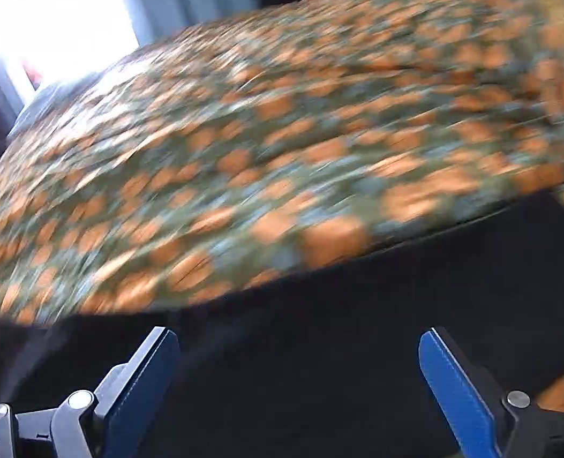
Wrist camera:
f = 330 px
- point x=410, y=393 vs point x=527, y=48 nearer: Point x=410, y=393
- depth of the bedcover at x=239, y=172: 0.402 meters
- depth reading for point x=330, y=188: 0.305 meters
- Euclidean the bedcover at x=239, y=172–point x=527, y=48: 0.424 meters
